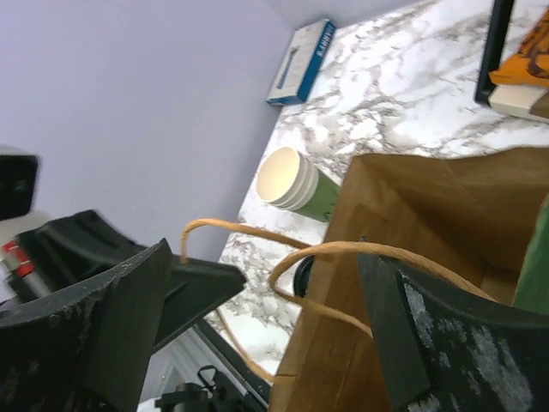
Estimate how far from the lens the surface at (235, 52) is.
749mm
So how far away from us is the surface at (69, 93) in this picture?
584mm
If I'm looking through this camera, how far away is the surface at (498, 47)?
400mm
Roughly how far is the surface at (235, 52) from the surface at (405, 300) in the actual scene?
763mm
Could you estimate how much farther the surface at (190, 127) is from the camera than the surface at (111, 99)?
95mm
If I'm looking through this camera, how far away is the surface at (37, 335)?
67mm
